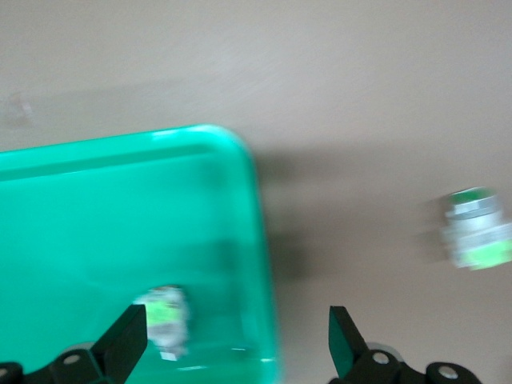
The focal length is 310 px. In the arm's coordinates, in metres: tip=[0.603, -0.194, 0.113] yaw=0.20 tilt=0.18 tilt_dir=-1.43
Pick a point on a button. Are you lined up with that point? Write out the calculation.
Button: at (166, 317)
Going straight down, the gripper lands at: (247, 233)
Offset right in the picture ≈ -0.075 m
Offset up in the picture ≈ -0.075 m
Picture right, in the arm's axes = (cos(yaw), sin(yaw)) = (cos(0.20), sin(0.20)) = (0.980, 0.199)
Picture up, in the arm's axes = (-sin(yaw), cos(yaw)) = (-0.199, 0.980)
Move = offset right · picture right + offset up · picture up = -0.075 · (0.980, 0.199) + (-0.075) · (-0.199, 0.980) = (-0.059, -0.088) m
Goal = tip + move = (0.603, -0.194) + (-0.059, -0.088) = (0.544, -0.282) m
Distance to move = √((-0.059)² + (-0.088)²) = 0.106 m
Lined up (within 0.02 m)? 0.106 ≥ 0.02, so no
